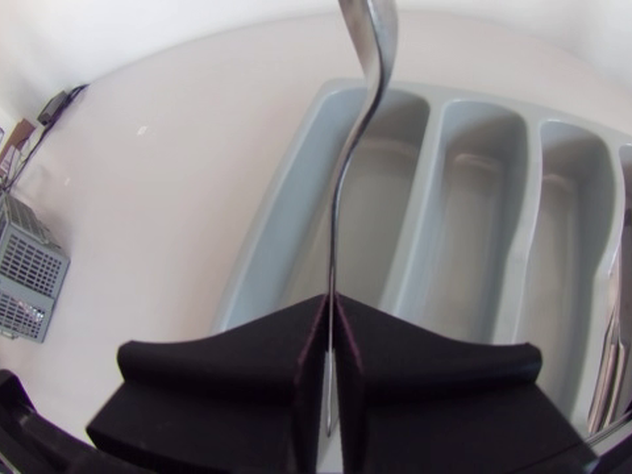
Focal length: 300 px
what's the real distance the point at (248, 99) to the point at (220, 65)
Answer: 143 millimetres
what's the real distance the point at (173, 294) to the point at (408, 182)
Answer: 215 millimetres
what's the real distance the point at (414, 312) to the point at (291, 206)
Answer: 106 millimetres
